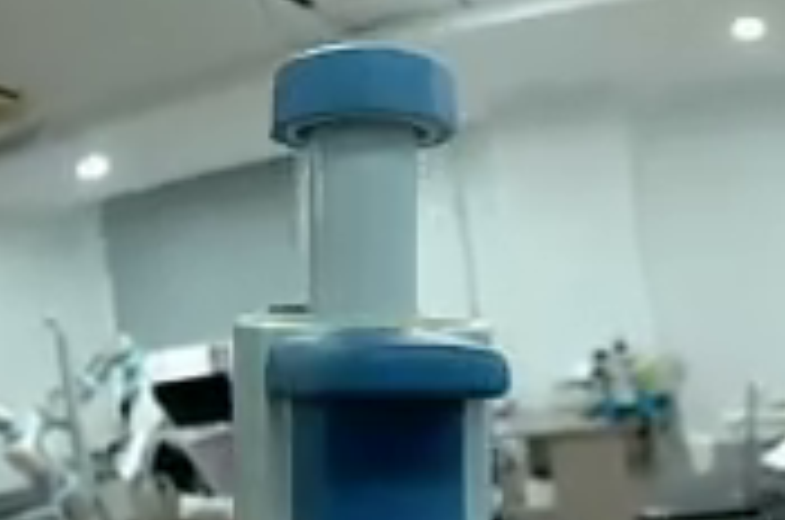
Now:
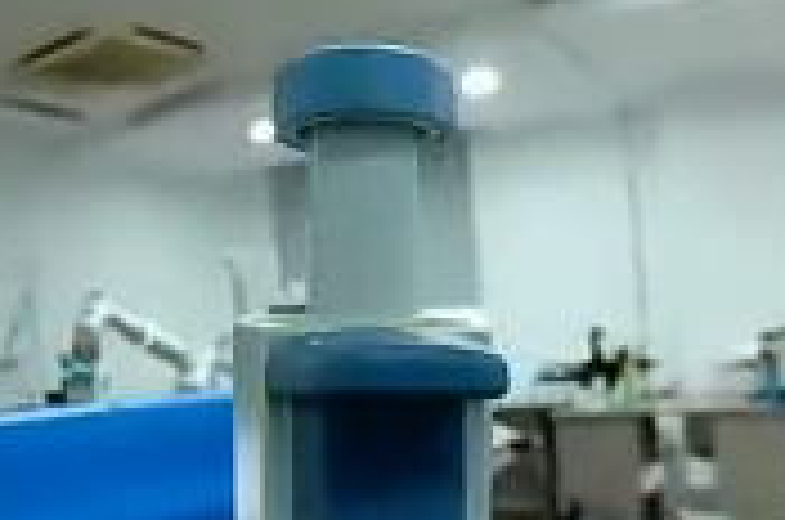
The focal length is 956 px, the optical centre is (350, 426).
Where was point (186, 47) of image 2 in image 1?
[3, 95]
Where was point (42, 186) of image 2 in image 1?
out of view
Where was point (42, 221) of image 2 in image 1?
out of view
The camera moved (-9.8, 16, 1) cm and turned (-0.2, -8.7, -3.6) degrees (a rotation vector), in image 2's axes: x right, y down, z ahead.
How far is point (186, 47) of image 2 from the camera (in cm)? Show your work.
Match in image 1: (3, 95)
Lens distortion: too large to triangulate
Depth by eye ≈ 420.6 cm
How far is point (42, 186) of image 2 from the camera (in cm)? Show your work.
Match in image 1: out of view, so can't triangulate
Depth by eye ≈ 535.8 cm
